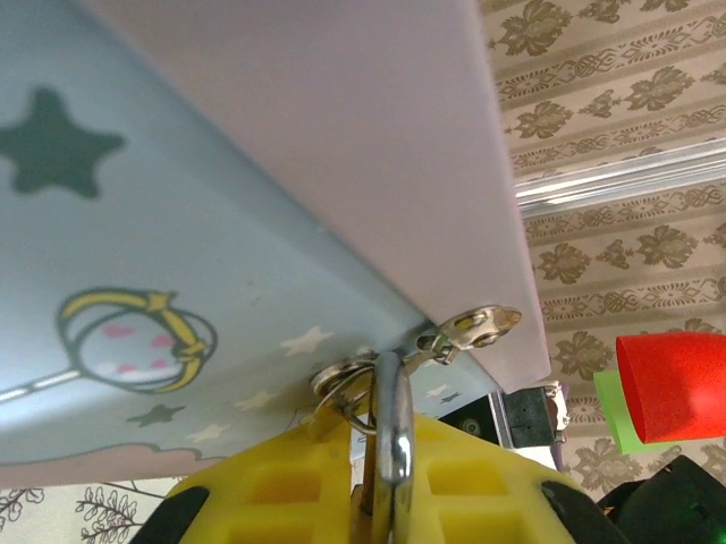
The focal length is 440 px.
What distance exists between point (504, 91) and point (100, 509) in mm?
569

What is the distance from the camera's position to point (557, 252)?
0.676 m

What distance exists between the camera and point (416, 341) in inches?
3.13

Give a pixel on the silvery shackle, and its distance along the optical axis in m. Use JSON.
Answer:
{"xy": [393, 436], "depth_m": 0.062}

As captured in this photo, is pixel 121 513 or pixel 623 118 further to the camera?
pixel 623 118

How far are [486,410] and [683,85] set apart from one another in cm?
56.6

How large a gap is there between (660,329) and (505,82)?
378 millimetres

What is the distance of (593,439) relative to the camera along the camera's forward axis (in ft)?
1.810

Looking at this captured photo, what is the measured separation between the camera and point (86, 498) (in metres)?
0.112

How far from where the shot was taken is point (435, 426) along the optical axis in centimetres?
8.2

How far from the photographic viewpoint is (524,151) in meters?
0.640

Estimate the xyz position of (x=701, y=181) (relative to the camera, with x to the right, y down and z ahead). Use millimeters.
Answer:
(485, -132, 634)

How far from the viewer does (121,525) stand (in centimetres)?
12.0

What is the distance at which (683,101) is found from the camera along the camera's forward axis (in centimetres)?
55.6

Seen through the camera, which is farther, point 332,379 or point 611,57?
point 611,57

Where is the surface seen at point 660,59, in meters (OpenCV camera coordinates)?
(0.336, -0.244, 0.500)

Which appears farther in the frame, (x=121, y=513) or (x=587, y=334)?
(x=587, y=334)

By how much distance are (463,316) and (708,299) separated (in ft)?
2.139

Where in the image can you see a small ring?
[340, 385]
